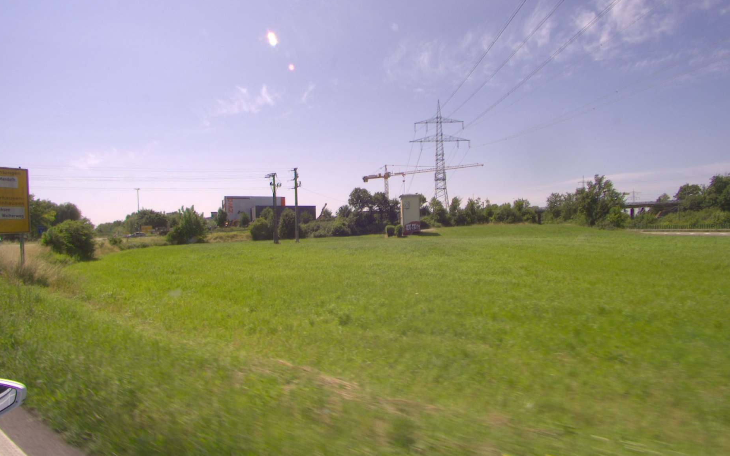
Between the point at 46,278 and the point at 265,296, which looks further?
the point at 46,278

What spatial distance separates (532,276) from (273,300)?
13.5 m

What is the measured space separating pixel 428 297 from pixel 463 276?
650 centimetres

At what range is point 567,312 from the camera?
37.2 feet

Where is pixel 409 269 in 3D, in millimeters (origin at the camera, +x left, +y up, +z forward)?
(-2767, -2437, 23982)

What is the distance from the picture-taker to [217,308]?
12943 millimetres

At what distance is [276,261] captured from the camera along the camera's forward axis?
31.9m

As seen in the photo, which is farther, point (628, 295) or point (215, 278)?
point (215, 278)

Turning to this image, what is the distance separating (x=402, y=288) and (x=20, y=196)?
1758cm

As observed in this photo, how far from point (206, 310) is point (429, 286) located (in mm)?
9008

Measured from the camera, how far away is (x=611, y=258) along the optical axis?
2764 centimetres

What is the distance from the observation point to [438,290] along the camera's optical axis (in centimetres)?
1492

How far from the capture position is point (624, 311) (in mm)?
11191

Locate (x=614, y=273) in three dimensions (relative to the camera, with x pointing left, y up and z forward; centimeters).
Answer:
(-1360, -237, 2087)

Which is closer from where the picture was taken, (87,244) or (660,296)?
(660,296)

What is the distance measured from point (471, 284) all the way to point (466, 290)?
193cm

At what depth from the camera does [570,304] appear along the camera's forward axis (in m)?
12.0

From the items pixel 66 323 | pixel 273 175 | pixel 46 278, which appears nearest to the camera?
pixel 66 323

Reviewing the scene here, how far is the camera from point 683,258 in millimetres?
25471

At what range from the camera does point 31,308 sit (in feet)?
27.3

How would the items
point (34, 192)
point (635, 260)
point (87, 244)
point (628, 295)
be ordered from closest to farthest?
point (628, 295), point (34, 192), point (635, 260), point (87, 244)

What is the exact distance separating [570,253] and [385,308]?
25.2 metres

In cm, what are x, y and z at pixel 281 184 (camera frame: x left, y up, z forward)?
(1697, 845, 7977)
